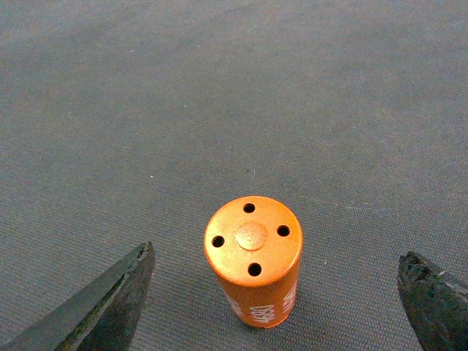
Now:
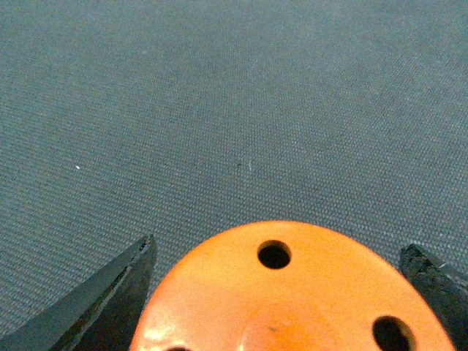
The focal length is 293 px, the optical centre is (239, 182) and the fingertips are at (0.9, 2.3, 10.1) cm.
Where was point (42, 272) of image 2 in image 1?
[138, 231]
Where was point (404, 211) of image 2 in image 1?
[345, 191]
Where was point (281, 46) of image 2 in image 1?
[273, 97]
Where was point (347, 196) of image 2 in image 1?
[312, 185]
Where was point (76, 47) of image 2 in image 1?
[141, 105]
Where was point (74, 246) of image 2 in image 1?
[154, 218]
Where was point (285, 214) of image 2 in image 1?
[275, 196]
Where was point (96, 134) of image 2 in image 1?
[160, 157]
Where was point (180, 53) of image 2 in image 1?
[208, 105]
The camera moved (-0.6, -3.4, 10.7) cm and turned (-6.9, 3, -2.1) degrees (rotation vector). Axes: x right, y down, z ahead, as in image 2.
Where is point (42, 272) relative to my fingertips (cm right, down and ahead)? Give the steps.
Same point in image 1: (138, 231)
Lens distortion: small
Without the rotation = (138, 231) rotated by (6.9, -3, 2.1) degrees = (121, 192)
Parallax in y = 192 − 272 = -80 px
Pixels from centre = 192 − 182 = 10 px
Depth = (focal length × move down − pixels from centre × move ahead) / parallax = (293 × (-3.4) − 10 × 10.7) / (-80) = (-996.2 − 107) / (-80) = -1103.2 / (-80) = 13.8 cm
Right of the camera = (x − centre x) × depth / focal length = (42 − 239) × 13.8 / 293 = -9.3 cm
Down from the camera = (y − centre y) × depth / focal length = (272 − 182) × 13.8 / 293 = 4.2 cm
From the fingertips = (right, down, depth) − fingertips = (-9.3, 4.2, 13.8) − (0.9, 2.3, 10.1) = (-10.2, 1.9, 3.7) cm
Is that point where the fingertips would close? no
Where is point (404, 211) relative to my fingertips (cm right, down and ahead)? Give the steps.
Same point in image 1: (345, 191)
Lens distortion: small
Without the rotation = (345, 191) rotated by (6.9, -3, 2.1) degrees = (328, 159)
Parallax in x = 328 − 404 = -76 px
Pixels from centre = 328 − 239 = 89 px
Depth = (focal length × move right − pixels from centre × move ahead) / parallax = (293 × (-0.6) − 89 × 10.7) / (-76) = (-175.8 − 952.3) / (-76) = -1128.1 / (-76) = 14.8 cm
Right of the camera = (x − centre x) × depth / focal length = (404 − 239) × 14.8 / 293 = 8.3 cm
Down from the camera = (y − centre y) × depth / focal length = (211 − 182) × 14.8 / 293 = 1.5 cm
From the fingertips = (right, down, depth) − fingertips = (8.3, 1.5, 14.8) − (0.9, 2.3, 10.1) = (7.4, -0.8, 4.7) cm
Is that point where the fingertips would close? no
